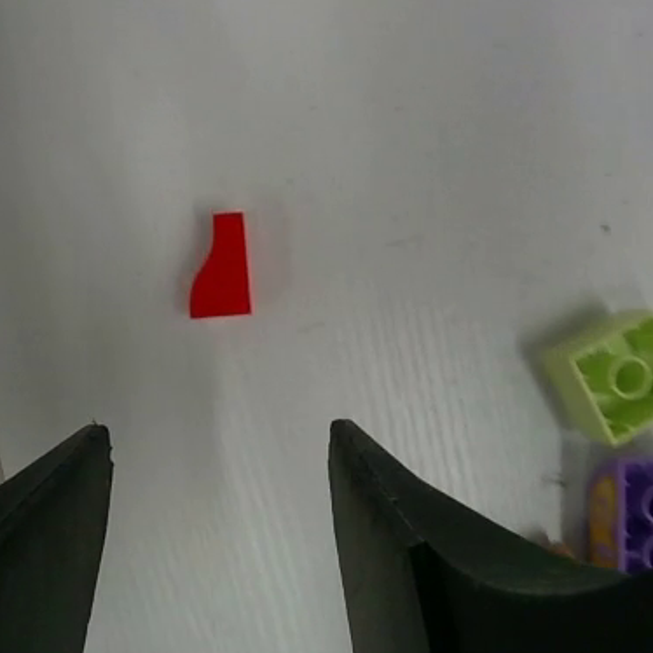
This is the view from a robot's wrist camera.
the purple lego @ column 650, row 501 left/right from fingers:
13.4 cm to the right
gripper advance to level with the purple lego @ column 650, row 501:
2.0 cm
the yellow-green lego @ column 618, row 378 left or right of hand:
right
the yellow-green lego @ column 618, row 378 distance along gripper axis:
5.0 cm
